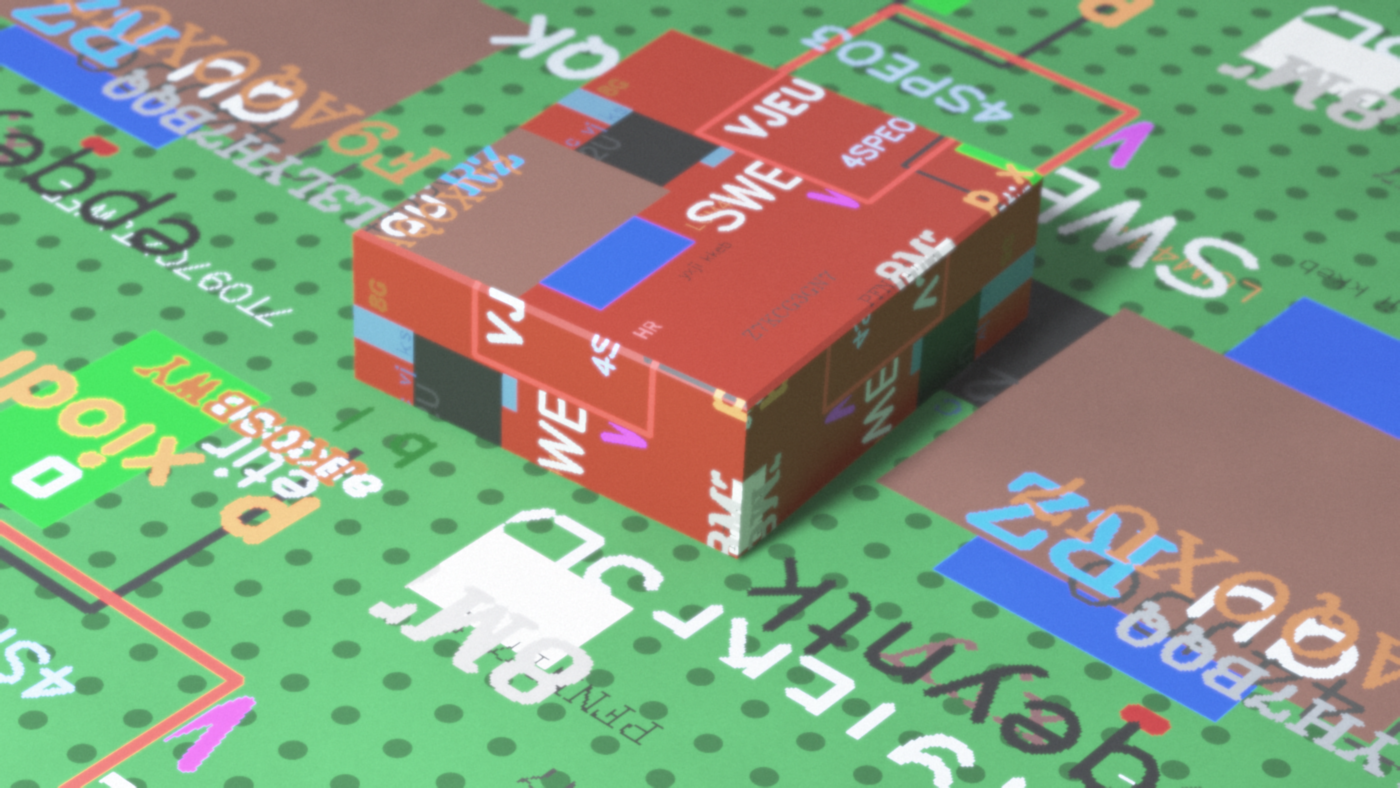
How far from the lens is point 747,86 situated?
0.567m

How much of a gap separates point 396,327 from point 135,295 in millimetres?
54

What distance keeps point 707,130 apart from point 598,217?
0.032 metres

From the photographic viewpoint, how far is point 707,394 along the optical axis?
0.498 metres

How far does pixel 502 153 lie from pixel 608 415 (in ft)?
0.186

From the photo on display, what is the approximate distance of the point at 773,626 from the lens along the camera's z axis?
0.499 metres

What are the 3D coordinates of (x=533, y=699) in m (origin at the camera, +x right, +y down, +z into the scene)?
(-0.023, 0.042, 0.483)

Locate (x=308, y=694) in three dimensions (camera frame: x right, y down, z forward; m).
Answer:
(-0.054, 0.042, 0.482)

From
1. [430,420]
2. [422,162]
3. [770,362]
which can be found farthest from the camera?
[422,162]

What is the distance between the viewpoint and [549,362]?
20.26 inches

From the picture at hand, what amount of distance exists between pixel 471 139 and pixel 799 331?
11.5 centimetres

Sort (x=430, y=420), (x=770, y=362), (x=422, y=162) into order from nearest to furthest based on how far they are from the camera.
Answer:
(x=770, y=362), (x=430, y=420), (x=422, y=162)

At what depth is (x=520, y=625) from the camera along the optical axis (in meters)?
0.496

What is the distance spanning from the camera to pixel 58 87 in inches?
24.13

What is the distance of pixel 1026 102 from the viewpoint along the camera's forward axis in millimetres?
624

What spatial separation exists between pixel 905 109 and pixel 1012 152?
0.023m

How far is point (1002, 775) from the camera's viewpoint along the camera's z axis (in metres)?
0.475

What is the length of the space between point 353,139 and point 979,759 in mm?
185

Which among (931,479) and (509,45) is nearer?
(931,479)

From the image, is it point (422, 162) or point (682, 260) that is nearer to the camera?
point (682, 260)

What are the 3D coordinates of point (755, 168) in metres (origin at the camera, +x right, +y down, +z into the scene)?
(0.009, -0.035, 0.547)

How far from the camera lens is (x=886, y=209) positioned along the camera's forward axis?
53.9 cm
